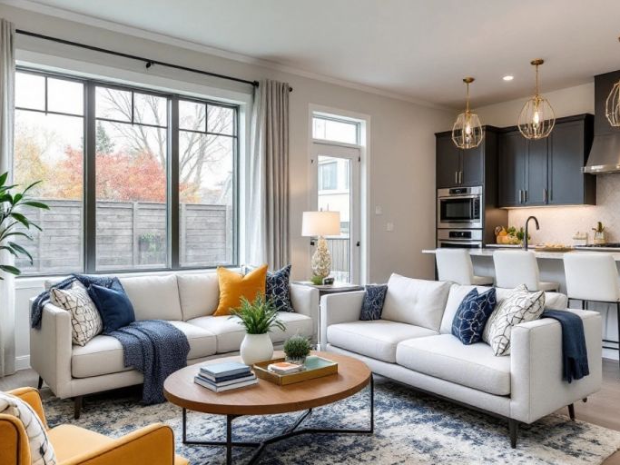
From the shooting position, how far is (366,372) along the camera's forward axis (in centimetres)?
275

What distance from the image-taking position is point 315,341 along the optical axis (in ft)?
14.1

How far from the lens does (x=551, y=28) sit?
15.6 feet

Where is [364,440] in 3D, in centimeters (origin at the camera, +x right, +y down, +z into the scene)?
(29, 113, 277)

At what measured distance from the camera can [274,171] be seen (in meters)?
5.38

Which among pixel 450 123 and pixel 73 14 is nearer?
pixel 73 14

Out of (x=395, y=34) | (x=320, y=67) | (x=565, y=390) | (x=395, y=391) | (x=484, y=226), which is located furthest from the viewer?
(x=484, y=226)

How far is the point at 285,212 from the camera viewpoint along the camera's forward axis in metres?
5.47

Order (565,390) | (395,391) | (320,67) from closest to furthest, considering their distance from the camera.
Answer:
(565,390)
(395,391)
(320,67)

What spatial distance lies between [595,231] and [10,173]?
21.9 feet

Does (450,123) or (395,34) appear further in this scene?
(450,123)

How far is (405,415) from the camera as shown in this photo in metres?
3.14

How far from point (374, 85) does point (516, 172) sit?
92.2 inches

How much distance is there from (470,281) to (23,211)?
4.12 meters

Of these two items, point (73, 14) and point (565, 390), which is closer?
point (565, 390)

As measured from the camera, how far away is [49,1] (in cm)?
391

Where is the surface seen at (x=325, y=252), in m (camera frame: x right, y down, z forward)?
(0.14, 0.19, 4.96)

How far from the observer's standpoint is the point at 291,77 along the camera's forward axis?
5750mm

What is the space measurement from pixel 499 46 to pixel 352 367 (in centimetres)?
389

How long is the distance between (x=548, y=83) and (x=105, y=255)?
573 cm

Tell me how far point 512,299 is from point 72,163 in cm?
365

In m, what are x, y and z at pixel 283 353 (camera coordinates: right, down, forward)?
(-0.16, 0.71, 2.96)

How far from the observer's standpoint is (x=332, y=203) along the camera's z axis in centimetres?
631
